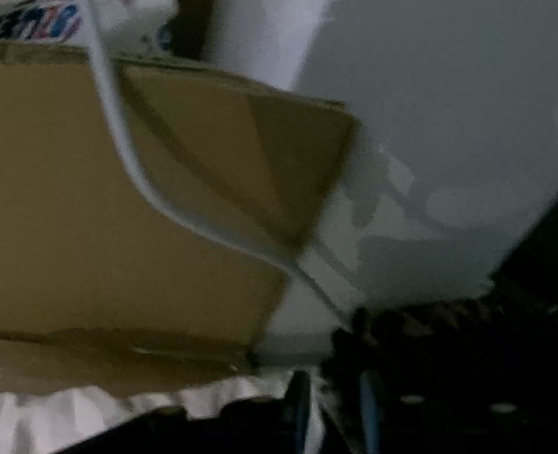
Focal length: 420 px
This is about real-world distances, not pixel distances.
[INFO] range point x=279, y=346 to point x=51, y=330: 17.4cm
[INFO] point x=410, y=323 z distance from camera: 24.1cm
[INFO] viewer distance to point x=51, y=330: 26.1cm
[INFO] lens-to-point x=337, y=212 distance: 24.2cm
[INFO] distance camera to point x=279, y=346: 31.5cm
[INFO] distance from point x=4, y=239 to point x=343, y=215: 20.1cm
[INFO] point x=4, y=239 depth: 20.4cm
